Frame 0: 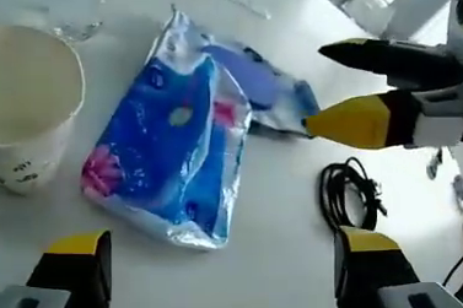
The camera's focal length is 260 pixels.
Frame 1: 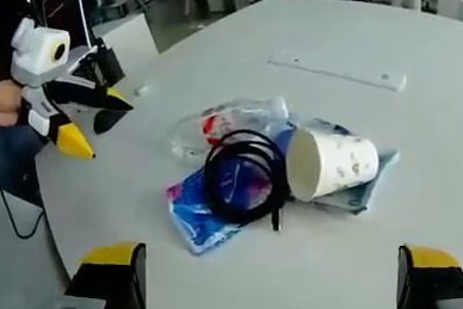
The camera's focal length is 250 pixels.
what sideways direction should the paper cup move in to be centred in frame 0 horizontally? right
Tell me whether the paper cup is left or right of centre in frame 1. right
